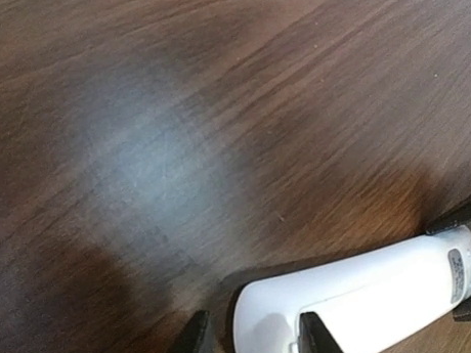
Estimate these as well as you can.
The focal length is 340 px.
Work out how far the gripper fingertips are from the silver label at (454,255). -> 0.11 meters
